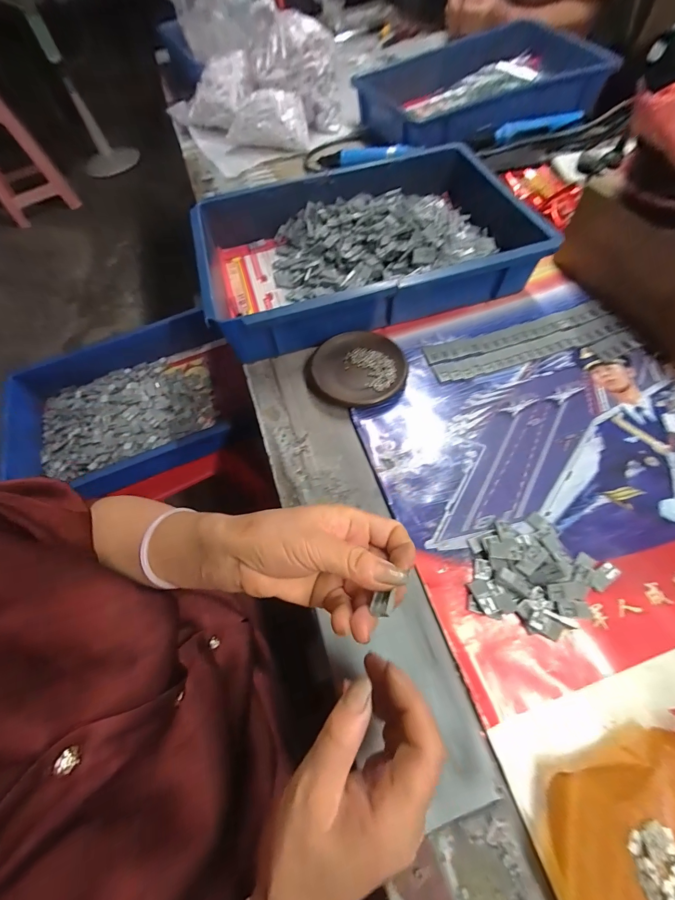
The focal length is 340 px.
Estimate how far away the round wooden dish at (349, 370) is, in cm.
41.7
